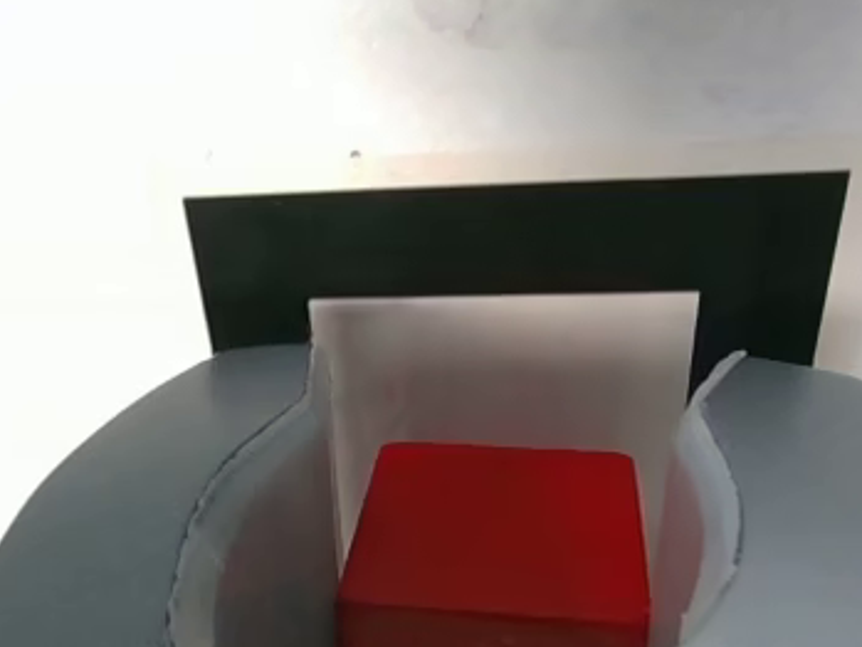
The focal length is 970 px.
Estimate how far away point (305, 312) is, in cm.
16.1
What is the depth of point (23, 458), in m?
0.189
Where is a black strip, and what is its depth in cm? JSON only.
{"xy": [737, 240], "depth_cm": 14.1}
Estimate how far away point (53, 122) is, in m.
0.149
